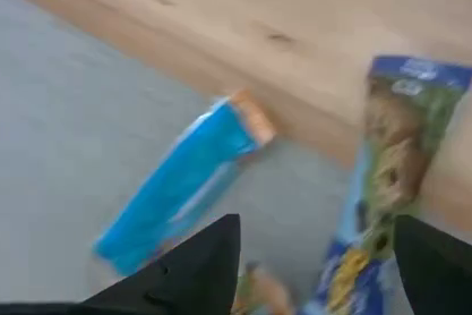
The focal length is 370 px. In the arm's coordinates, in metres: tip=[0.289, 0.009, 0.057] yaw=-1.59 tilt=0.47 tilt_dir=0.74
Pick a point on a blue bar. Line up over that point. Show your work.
Blue bar: at (182, 184)
Spot straight below the gripper: (351, 201)
Offset right in the picture ≈ -0.086 m
Offset up in the picture ≈ 0.006 m
Picture right, in the arm's axes = (cos(yaw), sin(yaw)) = (cos(-1.59), sin(-1.59)) = (-0.019, -1.000)
Picture up, in the arm's axes = (-sin(yaw), cos(yaw)) = (1.000, -0.019)
Move = offset right × picture right + offset up × picture up = -0.086 × (-0.019, -1.000) + 0.006 × (1.000, -0.019) = (0.008, 0.086) m
New position = tip + move = (0.289, 0.009) + (0.008, 0.086) = (0.297, 0.095) m
Distance to move = √(0.008² + 0.086²) = 0.086 m
Already lined up (within 0.02 m)? 0.086 ≥ 0.02, so no
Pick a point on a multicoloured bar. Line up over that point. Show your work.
Multicoloured bar: at (389, 204)
Spot straight below the gripper: (351, 201)
Offset right in the picture ≈ 0.017 m
Offset up in the picture ≈ 0.000 m
Picture right, in the arm's axes = (cos(yaw), sin(yaw)) = (cos(-1.59), sin(-1.59)) = (-0.019, -1.000)
Picture up, in the arm's axes = (-sin(yaw), cos(yaw)) = (1.000, -0.019)
Move = offset right × picture right + offset up × picture up = 0.017 × (-0.019, -1.000) + 0.000 × (1.000, -0.019) = (0.000, -0.017) m
New position = tip + move = (0.289, 0.009) + (0.000, -0.017) = (0.289, -0.008) m
Distance to move = √(0.000² + (-0.017)²) = 0.017 m
Already lined up (within 0.02 m)? 0.017 < 0.02, so yes
